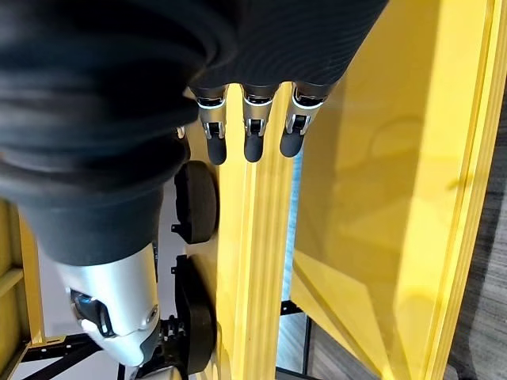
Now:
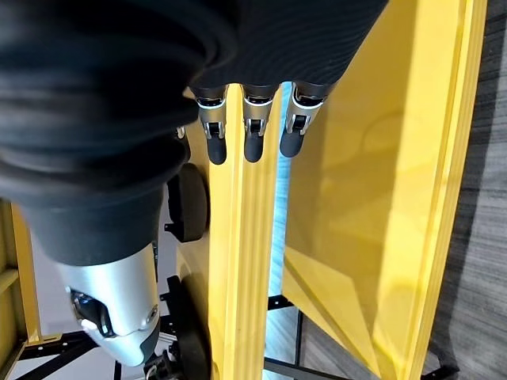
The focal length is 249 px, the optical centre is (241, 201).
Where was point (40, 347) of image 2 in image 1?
[44, 349]
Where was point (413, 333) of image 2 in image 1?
[432, 345]
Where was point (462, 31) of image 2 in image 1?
[488, 24]
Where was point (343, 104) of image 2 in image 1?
[358, 102]
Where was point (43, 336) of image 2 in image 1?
[47, 338]
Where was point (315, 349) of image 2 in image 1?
[324, 357]
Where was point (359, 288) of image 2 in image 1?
[373, 296]
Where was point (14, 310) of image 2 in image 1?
[18, 311]
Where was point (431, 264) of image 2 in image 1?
[454, 272]
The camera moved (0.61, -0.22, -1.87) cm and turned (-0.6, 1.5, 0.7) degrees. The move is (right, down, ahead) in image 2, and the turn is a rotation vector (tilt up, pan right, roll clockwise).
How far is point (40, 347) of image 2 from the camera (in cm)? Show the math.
Same point in image 1: (44, 349)
Lens distortion: small
Without the rotation = (44, 349) rotated by (0.6, -1.5, -0.7) degrees = (36, 351)
Shift in x = 36 - 40 = -4 px, too small to triangulate
Depth by eye ≈ 59.7 cm
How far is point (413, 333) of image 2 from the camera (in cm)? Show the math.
Same point in image 1: (432, 345)
Lens distortion: small
Without the rotation = (432, 345) rotated by (0.6, -1.5, -0.7) degrees = (422, 337)
Shift in x = 422 - 413 = 9 px, too small to triangulate
Depth by eye ≈ 43.9 cm
